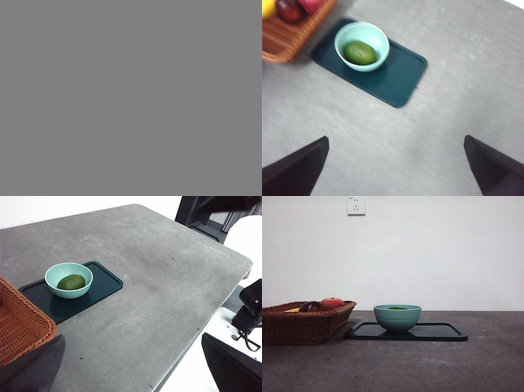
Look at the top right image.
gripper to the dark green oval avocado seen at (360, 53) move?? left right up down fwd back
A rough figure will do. 8 centimeters left, 1 centimeter up and 33 centimeters forward.
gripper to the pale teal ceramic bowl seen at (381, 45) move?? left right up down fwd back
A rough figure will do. 4 centimeters left, 3 centimeters up and 37 centimeters forward.
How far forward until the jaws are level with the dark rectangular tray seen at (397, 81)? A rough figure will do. Looks like 35 centimeters.
